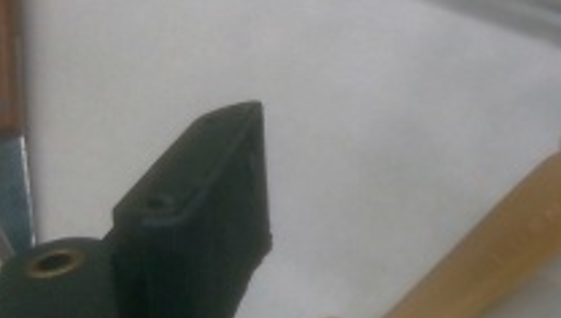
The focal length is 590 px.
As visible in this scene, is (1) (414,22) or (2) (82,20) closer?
(1) (414,22)

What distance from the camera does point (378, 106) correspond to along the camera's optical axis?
0.560ft

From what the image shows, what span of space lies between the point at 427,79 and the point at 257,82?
0.05 meters

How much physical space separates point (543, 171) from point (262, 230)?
88 millimetres

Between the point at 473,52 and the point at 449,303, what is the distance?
0.249 ft

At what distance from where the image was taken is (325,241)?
15.9cm

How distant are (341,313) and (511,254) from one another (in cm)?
4.5

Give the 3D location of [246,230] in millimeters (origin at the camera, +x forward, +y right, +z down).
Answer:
(90, -4, 10)

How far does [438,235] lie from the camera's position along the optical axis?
0.15 metres

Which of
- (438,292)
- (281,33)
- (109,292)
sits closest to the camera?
(109,292)

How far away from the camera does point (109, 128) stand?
195mm

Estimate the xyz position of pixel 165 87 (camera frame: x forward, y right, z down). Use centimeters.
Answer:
(19.6, -3.6, -2.3)

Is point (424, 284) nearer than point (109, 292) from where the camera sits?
No

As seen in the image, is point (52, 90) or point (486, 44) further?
point (52, 90)

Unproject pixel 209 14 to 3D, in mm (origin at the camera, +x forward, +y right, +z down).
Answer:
(204, -24, -49)

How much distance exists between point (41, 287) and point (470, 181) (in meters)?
0.11

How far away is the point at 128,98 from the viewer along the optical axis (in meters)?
0.20

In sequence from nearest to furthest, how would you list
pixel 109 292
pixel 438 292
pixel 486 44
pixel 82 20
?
pixel 109 292 → pixel 438 292 → pixel 486 44 → pixel 82 20

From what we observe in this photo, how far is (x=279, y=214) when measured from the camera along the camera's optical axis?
0.545 ft

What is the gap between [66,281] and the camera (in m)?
0.07

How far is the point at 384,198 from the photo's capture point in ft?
0.52

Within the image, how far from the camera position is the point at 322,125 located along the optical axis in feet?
0.57
